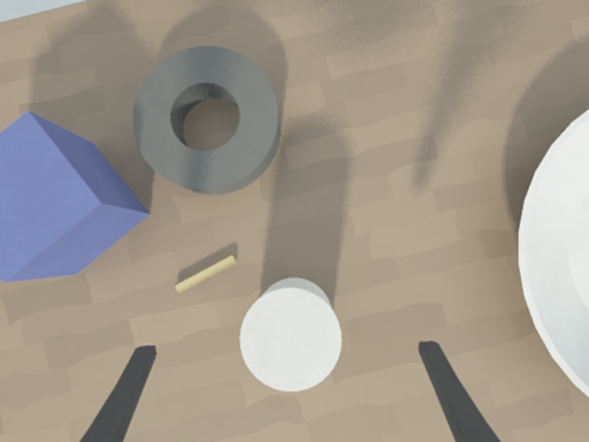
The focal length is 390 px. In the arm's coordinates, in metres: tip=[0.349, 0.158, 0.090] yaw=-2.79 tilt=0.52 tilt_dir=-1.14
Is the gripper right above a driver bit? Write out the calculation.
Driver bit: pixel (205, 273)
Where the gripper would land: (292, 323)
Error right in the image: about -0.041 m
Error up in the image: about 0.025 m
Image right, in the arm's axes = (cos(yaw), sin(yaw)) = (cos(-2.79), sin(-2.79)) = (-0.939, -0.344)
Image up, in the arm's axes = (-sin(yaw), cos(yaw)) = (0.344, -0.939)
Move = error right * image right + error up * image up = -0.041 * (-0.939, -0.344) + 0.025 * (0.344, -0.939) = (0.047, -0.009) m
Target = tip + move = (0.349, 0.158) + (0.047, -0.009) = (0.396, 0.149) m
Distance to move = sqrt(0.047^2 + (-0.009)^2) = 0.048 m
Lined up (within 0.02 m)? 0.048 >= 0.02, so no
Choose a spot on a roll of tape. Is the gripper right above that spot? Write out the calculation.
Roll of tape: pixel (190, 89)
Where the gripper would land: (292, 323)
Error right in the image: about -0.046 m
Error up in the image: about 0.111 m
Image right, in the arm's axes = (cos(yaw), sin(yaw)) = (cos(-2.79), sin(-2.79)) = (-0.939, -0.344)
Image up, in the arm's axes = (-sin(yaw), cos(yaw)) = (0.344, -0.939)
Move = error right * image right + error up * image up = -0.046 * (-0.939, -0.344) + 0.111 * (0.344, -0.939) = (0.081, -0.088) m
Target = tip + move = (0.349, 0.158) + (0.081, -0.088) = (0.430, 0.070) m
Distance to move = sqrt(0.081^2 + (-0.088)^2) = 0.120 m
Lined up (within 0.02 m)? 0.120 >= 0.02, so no
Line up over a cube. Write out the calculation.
Cube: pixel (58, 202)
Where the gripper would land: (292, 323)
Error right in the image: about -0.086 m
Error up in the image: about 0.055 m
Image right, in the arm's axes = (cos(yaw), sin(yaw)) = (cos(-2.79), sin(-2.79)) = (-0.939, -0.344)
Image up, in the arm's axes = (-sin(yaw), cos(yaw)) = (0.344, -0.939)
Move = error right * image right + error up * image up = -0.086 * (-0.939, -0.344) + 0.055 * (0.344, -0.939) = (0.100, -0.022) m
Target = tip + move = (0.349, 0.158) + (0.100, -0.022) = (0.449, 0.136) m
Distance to move = sqrt(0.100^2 + (-0.022)^2) = 0.102 m
Already lined up (within 0.02 m)? 0.102 >= 0.02, so no
